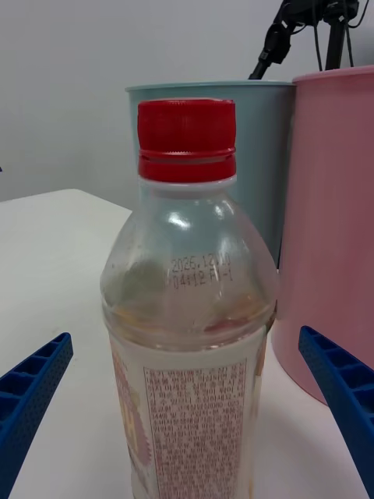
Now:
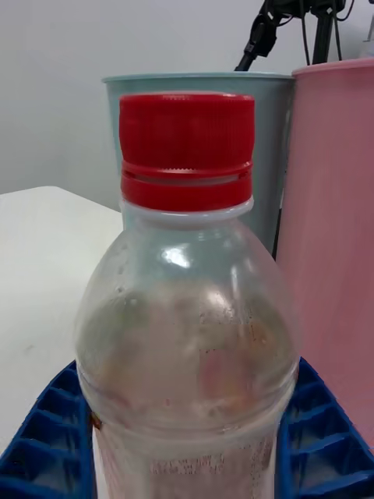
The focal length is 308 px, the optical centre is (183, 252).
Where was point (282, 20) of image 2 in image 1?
[296, 28]
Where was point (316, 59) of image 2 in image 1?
[329, 65]
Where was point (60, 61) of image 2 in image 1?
[80, 71]
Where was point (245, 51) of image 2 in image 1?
[260, 58]
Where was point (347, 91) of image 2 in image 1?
[337, 97]
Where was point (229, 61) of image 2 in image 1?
[245, 68]
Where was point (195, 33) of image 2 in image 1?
[210, 42]
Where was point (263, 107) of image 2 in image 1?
[269, 112]
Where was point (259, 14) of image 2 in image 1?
[274, 23]
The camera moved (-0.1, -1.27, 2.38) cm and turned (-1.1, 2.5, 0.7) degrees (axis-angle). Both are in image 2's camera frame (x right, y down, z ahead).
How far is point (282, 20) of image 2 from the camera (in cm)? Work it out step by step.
Match in image 1: (296, 28)
Lens distortion: too large to triangulate
Depth by eye ≈ 73.7 cm
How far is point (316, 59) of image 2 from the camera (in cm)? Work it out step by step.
Match in image 1: (329, 65)
Lens distortion: small
With the camera's turn undone = (329, 65) rotated by (1.1, -2.5, -0.7) degrees = (312, 59)
Shift in x = 312 - 316 = -4 px, too small to triangulate
Depth by eye ≈ 65.7 cm
